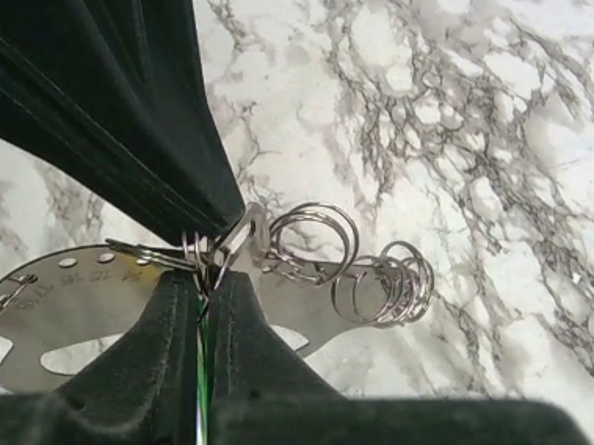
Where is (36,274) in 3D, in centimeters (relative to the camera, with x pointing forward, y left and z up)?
(14.8, 6.5, -1.3)

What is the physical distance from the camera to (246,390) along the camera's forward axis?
0.078 meters

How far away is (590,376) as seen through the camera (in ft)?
1.365

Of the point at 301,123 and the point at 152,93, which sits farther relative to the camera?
the point at 301,123

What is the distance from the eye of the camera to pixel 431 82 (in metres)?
0.547

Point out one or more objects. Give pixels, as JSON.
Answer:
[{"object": "keyring", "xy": [309, 237]}]

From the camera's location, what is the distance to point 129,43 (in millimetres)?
114

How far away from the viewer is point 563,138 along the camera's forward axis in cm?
52.4

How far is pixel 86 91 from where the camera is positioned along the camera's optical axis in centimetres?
10.2

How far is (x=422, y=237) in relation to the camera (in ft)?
1.514

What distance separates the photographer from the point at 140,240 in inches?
17.38

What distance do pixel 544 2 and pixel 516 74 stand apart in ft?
0.370

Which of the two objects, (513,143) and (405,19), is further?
(405,19)

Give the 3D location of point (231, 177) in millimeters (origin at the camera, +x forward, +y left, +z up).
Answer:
(144, 16, 10)

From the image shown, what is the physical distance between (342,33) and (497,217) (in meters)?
0.224

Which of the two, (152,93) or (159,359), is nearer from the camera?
(159,359)

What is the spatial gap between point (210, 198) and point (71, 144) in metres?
0.032
